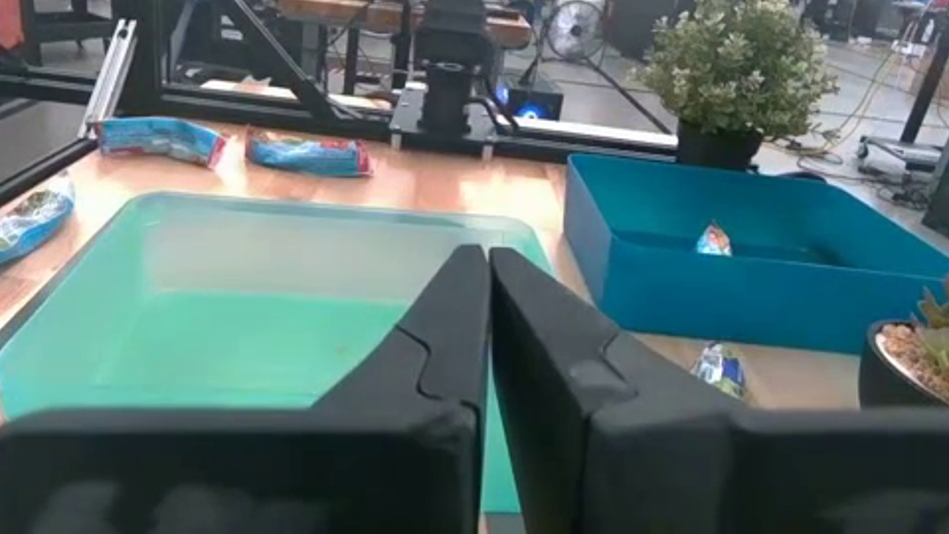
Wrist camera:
fingertips → the teal tray at (228, 297) ... 14.0 inches
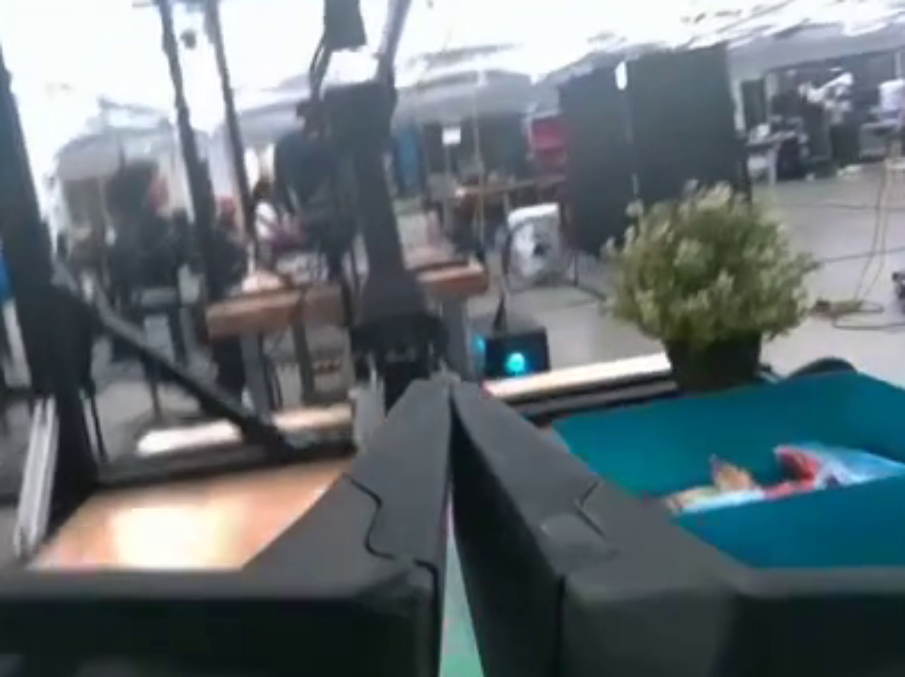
fingertips → the teal tray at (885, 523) ... 17.1 inches
